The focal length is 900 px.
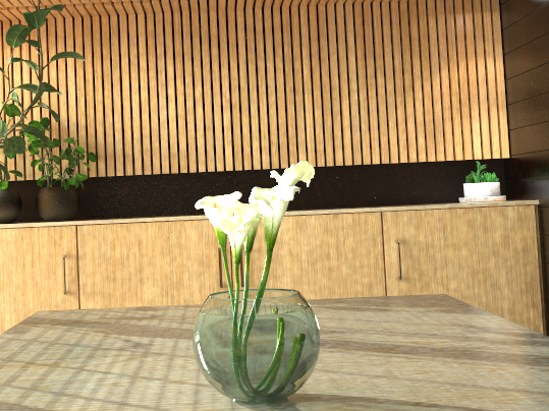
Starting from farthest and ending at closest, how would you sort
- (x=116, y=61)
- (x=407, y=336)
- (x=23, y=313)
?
(x=116, y=61)
(x=23, y=313)
(x=407, y=336)

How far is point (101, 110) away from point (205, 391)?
5.90m

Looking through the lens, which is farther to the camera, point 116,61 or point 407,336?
point 116,61

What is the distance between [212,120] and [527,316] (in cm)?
309

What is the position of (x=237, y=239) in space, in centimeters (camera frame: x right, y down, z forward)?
(-8, 8, 205)

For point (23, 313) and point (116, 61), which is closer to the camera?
point (23, 313)

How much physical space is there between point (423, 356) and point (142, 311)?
1589mm

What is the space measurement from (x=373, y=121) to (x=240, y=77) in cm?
122

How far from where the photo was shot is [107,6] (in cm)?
743

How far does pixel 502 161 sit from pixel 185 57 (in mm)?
2965

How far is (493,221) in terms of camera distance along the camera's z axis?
743 centimetres

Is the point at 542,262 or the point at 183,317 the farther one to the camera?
the point at 542,262

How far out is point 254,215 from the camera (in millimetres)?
2026

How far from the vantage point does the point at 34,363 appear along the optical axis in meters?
2.67

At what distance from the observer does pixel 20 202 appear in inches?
294

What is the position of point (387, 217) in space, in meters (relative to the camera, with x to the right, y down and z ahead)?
(0.90, 0.09, 7.37)

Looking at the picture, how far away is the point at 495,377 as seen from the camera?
2.28 metres

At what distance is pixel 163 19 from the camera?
8046 mm

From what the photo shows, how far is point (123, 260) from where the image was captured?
724 centimetres

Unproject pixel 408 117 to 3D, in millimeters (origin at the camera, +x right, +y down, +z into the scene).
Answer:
(1168, -773, 7987)

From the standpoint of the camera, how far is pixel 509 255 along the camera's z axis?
7437mm

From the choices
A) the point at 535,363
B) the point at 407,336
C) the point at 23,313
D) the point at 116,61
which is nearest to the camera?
the point at 535,363

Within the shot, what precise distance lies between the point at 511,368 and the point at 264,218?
0.79 meters
